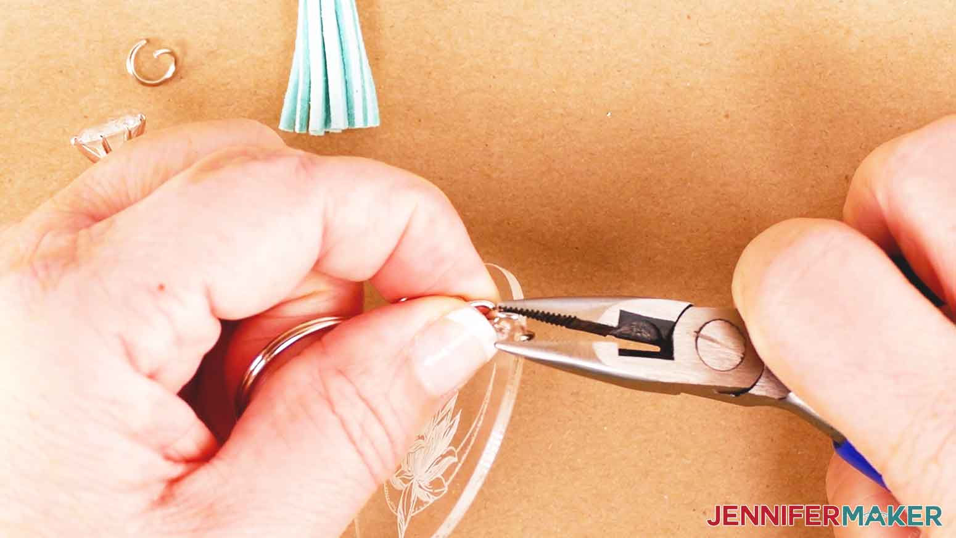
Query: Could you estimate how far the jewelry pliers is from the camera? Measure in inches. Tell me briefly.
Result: In camera coordinates, the jewelry pliers has a depth of 6.7 inches.
